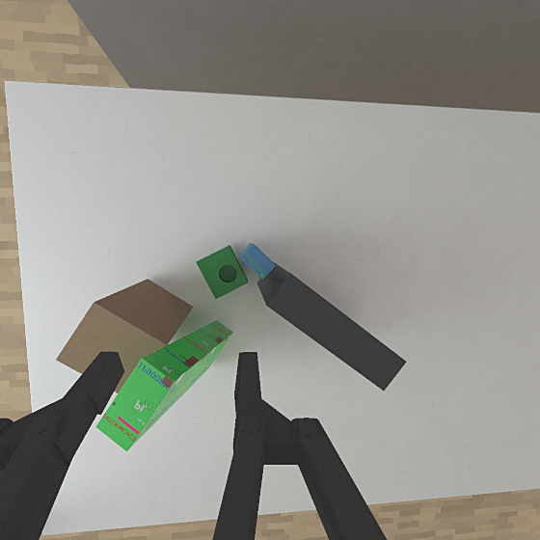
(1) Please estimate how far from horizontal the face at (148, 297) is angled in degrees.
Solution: 90 degrees.
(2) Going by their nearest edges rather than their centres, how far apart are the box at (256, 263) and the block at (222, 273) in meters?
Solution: 0.007 m.
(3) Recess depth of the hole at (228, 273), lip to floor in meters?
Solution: 0.022 m.
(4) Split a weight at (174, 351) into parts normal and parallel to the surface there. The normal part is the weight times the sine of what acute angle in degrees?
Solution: 0 degrees.
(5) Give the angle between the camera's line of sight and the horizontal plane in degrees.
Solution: 81 degrees.
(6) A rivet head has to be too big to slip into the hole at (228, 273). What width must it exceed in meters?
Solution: 0.026 m.
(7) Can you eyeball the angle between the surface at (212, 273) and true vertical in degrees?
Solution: 90 degrees.
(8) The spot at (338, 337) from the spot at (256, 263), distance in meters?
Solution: 0.128 m.
